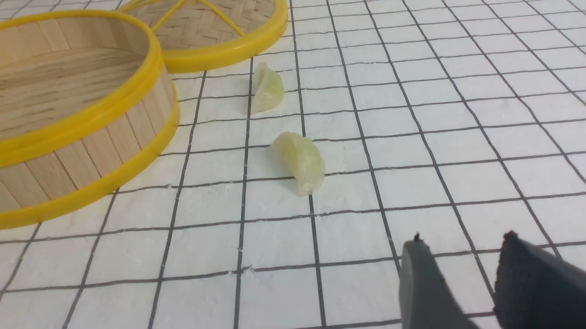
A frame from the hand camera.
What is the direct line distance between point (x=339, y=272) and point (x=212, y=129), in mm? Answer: The distance is about 181 mm.
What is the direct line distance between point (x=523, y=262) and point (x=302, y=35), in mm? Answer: The distance is about 432 mm.
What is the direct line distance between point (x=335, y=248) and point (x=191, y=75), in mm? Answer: The distance is about 264 mm.
